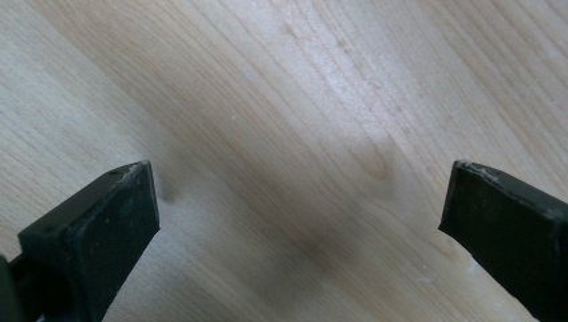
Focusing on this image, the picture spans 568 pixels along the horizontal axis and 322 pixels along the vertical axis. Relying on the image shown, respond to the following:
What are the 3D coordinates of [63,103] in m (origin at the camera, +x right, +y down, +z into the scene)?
(-0.069, -0.018, 0.091)

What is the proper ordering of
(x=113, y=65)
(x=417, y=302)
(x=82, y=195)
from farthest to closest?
1. (x=417, y=302)
2. (x=113, y=65)
3. (x=82, y=195)

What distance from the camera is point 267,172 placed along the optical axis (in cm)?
10.1

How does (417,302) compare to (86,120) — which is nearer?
(86,120)

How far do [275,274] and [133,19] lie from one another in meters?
0.097

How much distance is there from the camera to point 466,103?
0.100 metres

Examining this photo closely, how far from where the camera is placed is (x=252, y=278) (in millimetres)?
108

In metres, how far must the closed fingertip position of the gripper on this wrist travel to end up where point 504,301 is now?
0.097

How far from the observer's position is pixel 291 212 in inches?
4.09

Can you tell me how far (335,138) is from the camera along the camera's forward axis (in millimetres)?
99

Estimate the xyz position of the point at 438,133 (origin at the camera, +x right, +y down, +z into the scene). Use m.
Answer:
(0.054, -0.009, 0.101)

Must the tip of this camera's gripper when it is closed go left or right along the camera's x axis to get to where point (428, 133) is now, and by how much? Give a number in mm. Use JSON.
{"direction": "right", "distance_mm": 42}

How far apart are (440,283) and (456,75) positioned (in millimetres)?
79

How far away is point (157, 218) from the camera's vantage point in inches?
3.29

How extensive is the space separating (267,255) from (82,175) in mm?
69

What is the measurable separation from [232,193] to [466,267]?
96 mm

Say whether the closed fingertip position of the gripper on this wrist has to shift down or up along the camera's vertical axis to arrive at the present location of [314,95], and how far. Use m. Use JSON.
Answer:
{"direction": "up", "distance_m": 0.028}

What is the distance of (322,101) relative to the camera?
9.6cm

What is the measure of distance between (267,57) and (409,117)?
5.2 centimetres

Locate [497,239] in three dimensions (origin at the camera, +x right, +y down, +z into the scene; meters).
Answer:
(0.050, 0.018, 0.067)

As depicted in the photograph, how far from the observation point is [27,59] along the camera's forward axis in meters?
0.087

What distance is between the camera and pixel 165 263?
104 mm

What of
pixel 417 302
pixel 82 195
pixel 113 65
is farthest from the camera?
pixel 417 302

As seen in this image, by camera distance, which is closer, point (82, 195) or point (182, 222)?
point (82, 195)

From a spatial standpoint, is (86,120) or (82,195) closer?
(82,195)

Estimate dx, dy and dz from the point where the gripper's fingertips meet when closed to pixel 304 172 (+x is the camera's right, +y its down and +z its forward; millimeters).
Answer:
(-1, -2, -10)

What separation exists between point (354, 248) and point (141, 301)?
0.266 ft
